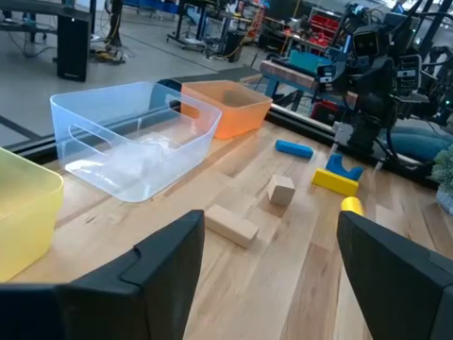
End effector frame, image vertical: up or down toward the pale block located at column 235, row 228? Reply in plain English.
Looks like down.
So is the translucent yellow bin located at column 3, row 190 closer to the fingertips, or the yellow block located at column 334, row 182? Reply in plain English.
Closest is the translucent yellow bin.
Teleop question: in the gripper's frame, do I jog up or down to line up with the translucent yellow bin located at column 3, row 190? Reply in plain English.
It's down in the gripper's frame.
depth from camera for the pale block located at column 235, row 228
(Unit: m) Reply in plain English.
The depth is 0.337 metres.
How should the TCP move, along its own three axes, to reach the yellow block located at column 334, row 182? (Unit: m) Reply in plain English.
The gripper should go 0.134 metres right, 0.139 metres down and 0.389 metres forward.
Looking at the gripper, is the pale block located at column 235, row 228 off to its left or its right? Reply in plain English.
Going by the photo, left.
